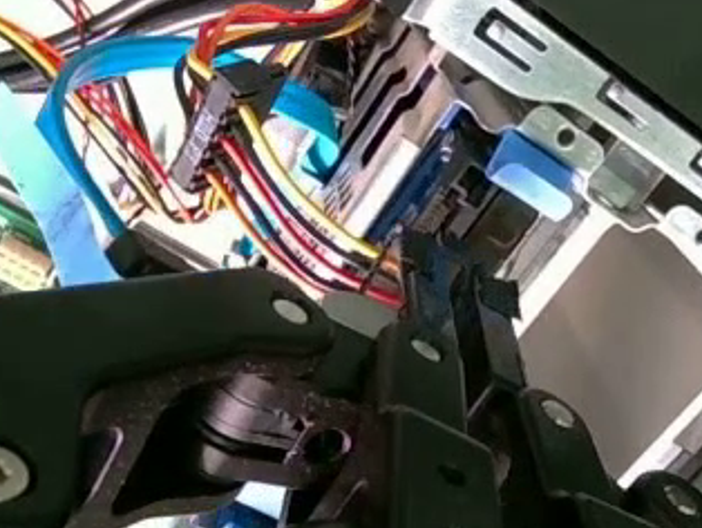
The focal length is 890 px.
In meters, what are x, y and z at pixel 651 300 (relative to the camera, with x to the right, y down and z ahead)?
(0.086, 0.011, 0.250)

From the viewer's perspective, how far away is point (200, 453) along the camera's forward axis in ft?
0.359

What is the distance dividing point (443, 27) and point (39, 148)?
2.67 inches

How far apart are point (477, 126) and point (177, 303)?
0.312 feet

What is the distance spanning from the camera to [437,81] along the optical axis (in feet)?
0.647

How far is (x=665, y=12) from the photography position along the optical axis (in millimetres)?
145

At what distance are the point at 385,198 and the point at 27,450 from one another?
0.119 meters

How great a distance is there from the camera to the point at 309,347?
0.108 m

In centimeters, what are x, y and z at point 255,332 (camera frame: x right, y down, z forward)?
(-1.1, 0.8, 10.4)

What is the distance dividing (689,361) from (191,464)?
5.51 inches

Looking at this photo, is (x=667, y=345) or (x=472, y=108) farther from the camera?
(x=667, y=345)

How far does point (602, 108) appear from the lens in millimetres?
155

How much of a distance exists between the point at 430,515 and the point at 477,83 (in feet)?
0.369

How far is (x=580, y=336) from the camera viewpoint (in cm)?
28.3

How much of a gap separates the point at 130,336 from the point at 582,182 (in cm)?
10.8

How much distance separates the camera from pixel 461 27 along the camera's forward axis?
5.87 inches

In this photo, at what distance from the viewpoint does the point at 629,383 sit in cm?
23.8

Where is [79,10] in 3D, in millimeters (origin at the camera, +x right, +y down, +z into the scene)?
(-78, -72, 266)

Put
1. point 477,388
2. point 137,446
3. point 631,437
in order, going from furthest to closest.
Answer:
point 631,437, point 477,388, point 137,446

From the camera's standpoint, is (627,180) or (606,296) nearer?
(627,180)

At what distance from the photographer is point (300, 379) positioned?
10.9 cm

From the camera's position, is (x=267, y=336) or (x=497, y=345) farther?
(x=497, y=345)

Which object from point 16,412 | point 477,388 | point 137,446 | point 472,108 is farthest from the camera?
point 472,108
